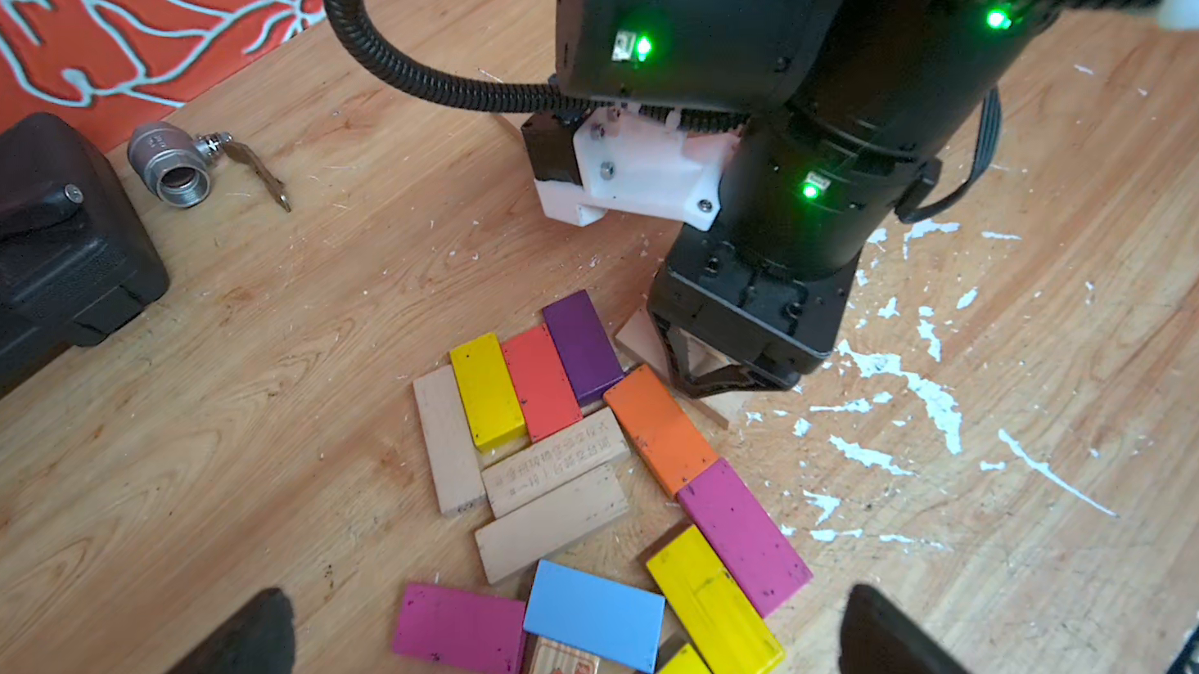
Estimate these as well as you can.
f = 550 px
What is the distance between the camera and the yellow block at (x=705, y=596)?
24.3 cm.
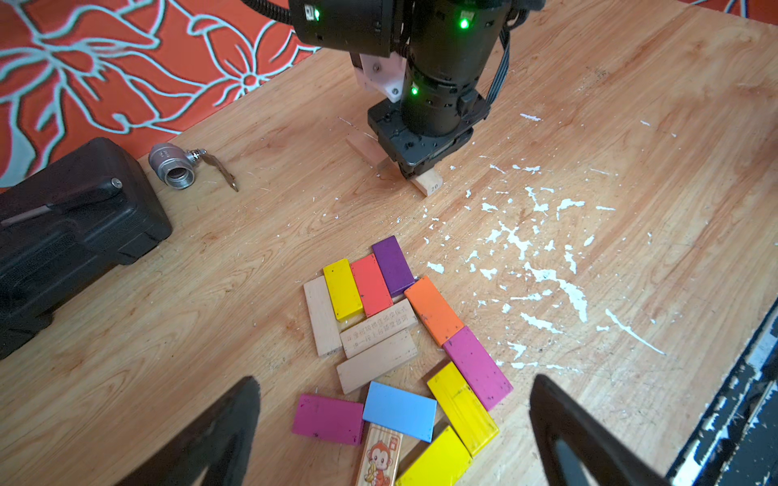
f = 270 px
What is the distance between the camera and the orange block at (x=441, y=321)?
26.2 cm.
